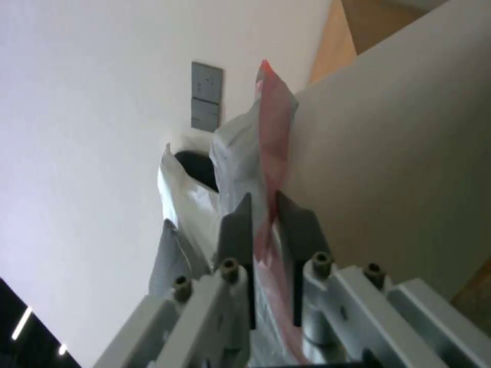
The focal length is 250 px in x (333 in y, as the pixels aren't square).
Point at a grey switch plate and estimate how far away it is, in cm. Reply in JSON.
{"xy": [207, 77], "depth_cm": 72.9}
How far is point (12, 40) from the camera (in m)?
0.719
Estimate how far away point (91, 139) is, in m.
0.902
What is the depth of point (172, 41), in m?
0.681
